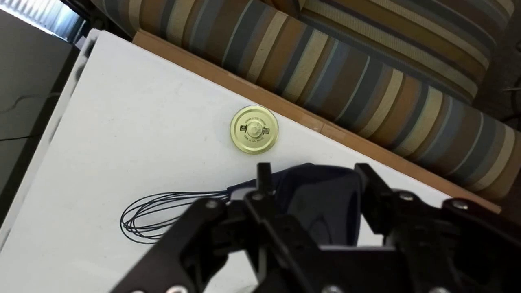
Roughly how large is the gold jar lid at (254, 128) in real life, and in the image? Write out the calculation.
Real size ≈ 6.7 cm
Endpoints: (254, 105), (254, 154)
Apparent size = 154 − 105 = 49 px
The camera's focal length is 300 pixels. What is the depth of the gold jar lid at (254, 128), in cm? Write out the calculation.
Depth = focal length × real size ÷ apparent size = 300 × 6.7 ÷ 49 = 41.0 cm
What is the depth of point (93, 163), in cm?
41.4
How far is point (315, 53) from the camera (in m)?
0.470
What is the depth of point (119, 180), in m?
0.415
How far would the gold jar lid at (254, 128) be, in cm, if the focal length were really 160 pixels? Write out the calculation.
Depth = focal length × real size ÷ apparent size = 160 × 6.7 ÷ 49 = 21.9 cm
